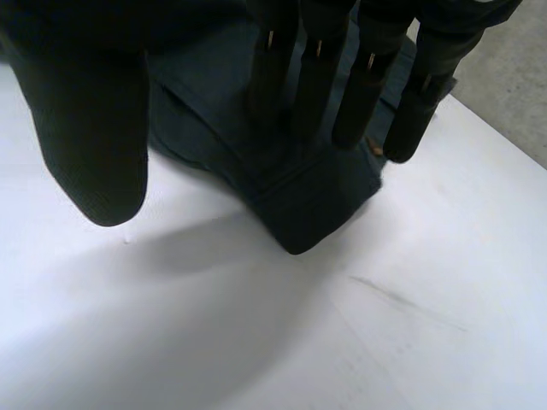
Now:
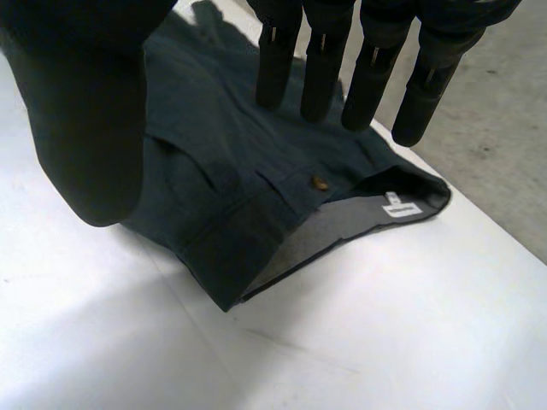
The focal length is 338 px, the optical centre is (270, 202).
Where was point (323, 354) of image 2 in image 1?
[428, 309]
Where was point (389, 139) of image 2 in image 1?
[463, 111]
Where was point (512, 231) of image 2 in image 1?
out of view
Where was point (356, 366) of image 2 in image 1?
[462, 324]
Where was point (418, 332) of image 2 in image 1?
[521, 299]
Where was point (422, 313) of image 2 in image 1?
[523, 281]
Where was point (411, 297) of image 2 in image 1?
[509, 264]
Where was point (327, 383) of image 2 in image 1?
[436, 336]
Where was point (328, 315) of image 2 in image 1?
[429, 272]
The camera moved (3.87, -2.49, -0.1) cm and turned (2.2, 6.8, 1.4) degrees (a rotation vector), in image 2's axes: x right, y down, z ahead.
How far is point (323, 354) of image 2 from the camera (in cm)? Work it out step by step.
Match in image 1: (428, 309)
Lens distortion: small
Corrected for the turn = (428, 309) rotated by (-2.2, -6.8, -1.4) degrees = (386, 315)
Parallax in x = 386 - 323 = 63 px
Pixels from centre = 386 - 270 = 116 px
Depth = (focal length * move right - pixels from centre * move ahead) / parallax = (338 * 3.87 - 116 * (-0.1)) / 63 = (1308.06 - (-11.6)) / 63 = 1319.66 / 63 = 20.9 cm
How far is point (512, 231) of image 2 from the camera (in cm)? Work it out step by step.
Match in image 1: out of view, so can't triangulate
Depth ~ 54.2 cm
